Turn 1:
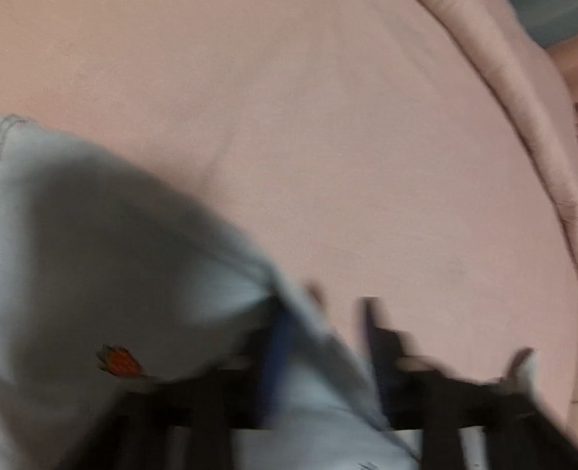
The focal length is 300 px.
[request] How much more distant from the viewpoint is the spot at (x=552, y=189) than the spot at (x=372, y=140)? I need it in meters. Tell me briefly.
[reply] About 0.259 meters.
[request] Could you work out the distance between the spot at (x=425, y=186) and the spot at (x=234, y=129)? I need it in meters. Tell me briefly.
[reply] About 0.160 meters, straight-line.
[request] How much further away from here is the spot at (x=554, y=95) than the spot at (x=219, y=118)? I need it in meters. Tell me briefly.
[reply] About 0.361 meters further away.
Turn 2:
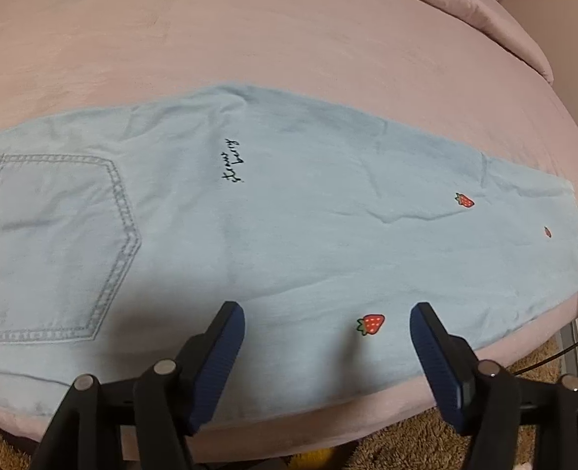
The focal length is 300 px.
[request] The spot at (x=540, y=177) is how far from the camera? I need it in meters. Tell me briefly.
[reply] 0.286 meters, roughly.
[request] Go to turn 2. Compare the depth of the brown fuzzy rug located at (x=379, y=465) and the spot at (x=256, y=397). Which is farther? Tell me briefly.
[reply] It's the brown fuzzy rug located at (x=379, y=465).
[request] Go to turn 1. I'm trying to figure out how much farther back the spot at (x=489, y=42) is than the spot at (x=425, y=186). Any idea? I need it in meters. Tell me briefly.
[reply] 0.094 meters more distance.
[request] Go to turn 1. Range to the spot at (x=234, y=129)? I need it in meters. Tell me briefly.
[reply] 0.154 meters from the camera.
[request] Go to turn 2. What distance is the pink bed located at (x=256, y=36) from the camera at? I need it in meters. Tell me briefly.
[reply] Close to 0.264 meters.
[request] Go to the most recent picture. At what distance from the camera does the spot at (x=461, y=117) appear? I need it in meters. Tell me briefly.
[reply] 0.296 meters, roughly.
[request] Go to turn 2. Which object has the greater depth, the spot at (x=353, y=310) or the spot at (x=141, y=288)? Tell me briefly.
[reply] That would be the spot at (x=353, y=310).
